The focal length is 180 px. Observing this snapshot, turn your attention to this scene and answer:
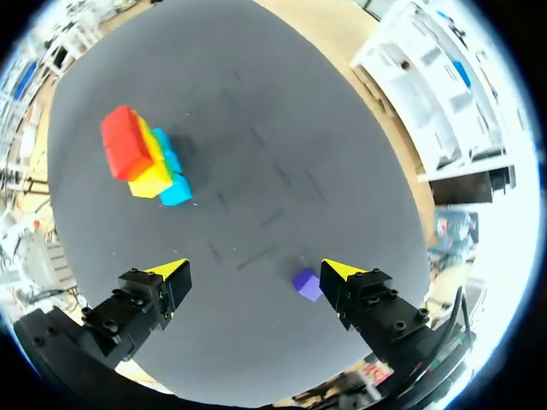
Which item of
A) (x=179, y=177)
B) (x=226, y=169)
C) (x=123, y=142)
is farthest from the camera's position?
(x=226, y=169)

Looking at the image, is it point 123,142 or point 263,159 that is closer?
point 123,142

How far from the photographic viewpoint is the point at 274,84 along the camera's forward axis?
244 millimetres

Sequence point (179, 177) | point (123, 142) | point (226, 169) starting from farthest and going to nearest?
point (226, 169), point (179, 177), point (123, 142)

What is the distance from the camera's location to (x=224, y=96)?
23.7cm

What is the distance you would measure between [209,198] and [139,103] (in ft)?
0.71

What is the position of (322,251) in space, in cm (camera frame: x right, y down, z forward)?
(8.4, 7.3, 23.6)

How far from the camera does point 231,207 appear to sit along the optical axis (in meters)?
0.23

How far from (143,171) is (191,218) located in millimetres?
107

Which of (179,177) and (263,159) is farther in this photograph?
(263,159)

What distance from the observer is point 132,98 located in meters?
0.22

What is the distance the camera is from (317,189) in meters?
0.24

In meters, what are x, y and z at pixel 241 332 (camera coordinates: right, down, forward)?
(-0.032, 0.204, 0.220)

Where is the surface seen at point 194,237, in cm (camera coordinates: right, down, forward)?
(-8.9, 5.0, 22.3)

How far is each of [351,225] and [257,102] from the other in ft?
0.75

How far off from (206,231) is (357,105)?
317mm

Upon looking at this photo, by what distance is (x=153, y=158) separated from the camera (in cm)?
13.5

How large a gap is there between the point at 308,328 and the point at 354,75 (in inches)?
63.43

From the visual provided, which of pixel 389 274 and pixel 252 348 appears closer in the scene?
pixel 252 348

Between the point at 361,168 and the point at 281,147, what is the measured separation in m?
0.13

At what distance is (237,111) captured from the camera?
237 mm

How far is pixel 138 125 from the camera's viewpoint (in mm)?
124

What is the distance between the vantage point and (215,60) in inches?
9.43
